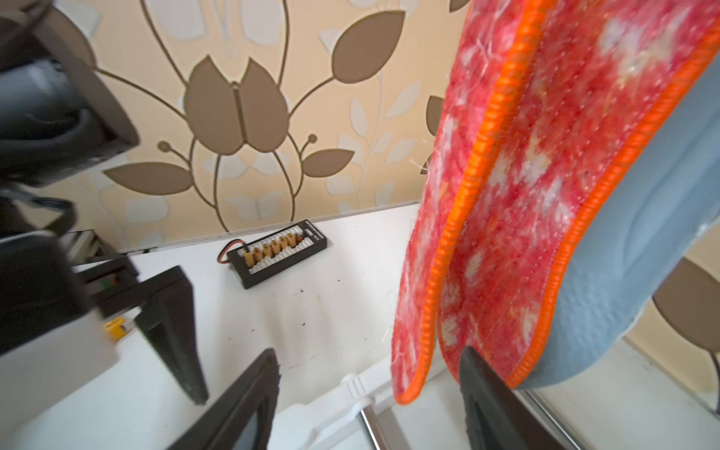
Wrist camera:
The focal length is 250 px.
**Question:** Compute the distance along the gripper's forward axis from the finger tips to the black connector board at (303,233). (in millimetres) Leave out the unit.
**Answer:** 325

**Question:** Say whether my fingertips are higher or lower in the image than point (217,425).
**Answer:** higher

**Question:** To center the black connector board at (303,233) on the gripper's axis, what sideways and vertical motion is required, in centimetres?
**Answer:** 11.3 to the left and 13.0 down

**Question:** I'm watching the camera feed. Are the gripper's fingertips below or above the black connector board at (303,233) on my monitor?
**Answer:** below

